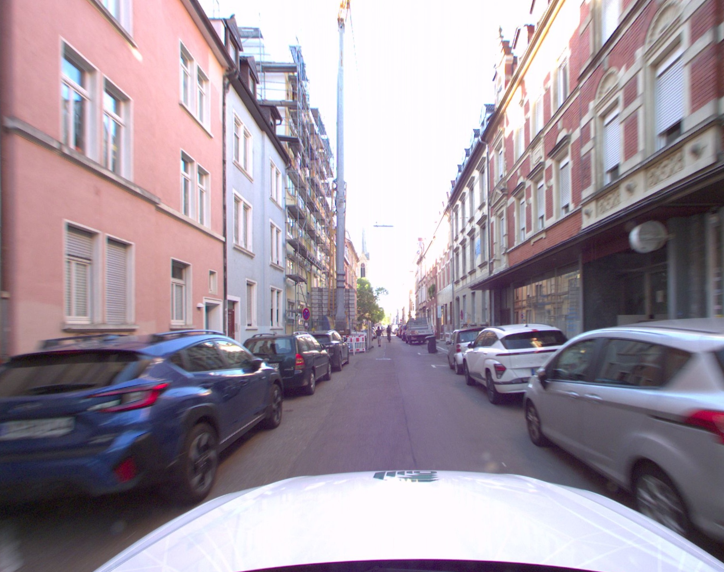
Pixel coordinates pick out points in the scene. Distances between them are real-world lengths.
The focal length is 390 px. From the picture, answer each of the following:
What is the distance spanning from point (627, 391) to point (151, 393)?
3797 millimetres

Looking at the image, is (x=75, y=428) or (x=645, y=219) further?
(x=645, y=219)

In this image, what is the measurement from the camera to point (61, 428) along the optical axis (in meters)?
3.07

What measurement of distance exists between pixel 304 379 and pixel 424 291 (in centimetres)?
5272

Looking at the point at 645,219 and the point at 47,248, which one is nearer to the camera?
the point at 645,219

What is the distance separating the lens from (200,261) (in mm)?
13613

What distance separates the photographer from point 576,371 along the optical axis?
12.2 ft

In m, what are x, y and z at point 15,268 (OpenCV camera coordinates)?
(-5.64, -0.24, 7.06)

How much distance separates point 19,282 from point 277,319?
1485 cm

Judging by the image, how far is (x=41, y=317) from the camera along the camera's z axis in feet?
24.2

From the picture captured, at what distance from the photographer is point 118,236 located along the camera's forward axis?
9457 millimetres

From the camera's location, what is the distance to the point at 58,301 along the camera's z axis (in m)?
7.72

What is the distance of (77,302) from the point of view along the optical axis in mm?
8474

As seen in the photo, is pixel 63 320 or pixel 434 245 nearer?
pixel 63 320

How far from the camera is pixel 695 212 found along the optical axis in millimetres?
6631

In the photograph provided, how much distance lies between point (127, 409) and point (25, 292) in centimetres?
550

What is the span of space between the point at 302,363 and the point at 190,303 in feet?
19.0

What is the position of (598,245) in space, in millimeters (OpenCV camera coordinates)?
(6016, -1009, 9421)

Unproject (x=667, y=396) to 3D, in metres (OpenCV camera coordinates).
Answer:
(2.06, 0.73, 2.35)

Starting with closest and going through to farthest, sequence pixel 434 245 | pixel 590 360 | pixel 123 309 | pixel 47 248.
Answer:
pixel 590 360
pixel 47 248
pixel 123 309
pixel 434 245

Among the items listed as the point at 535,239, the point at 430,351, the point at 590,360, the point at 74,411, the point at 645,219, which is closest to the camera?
the point at 74,411

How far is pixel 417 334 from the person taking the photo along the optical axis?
33769 millimetres

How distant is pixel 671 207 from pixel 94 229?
36.5 feet
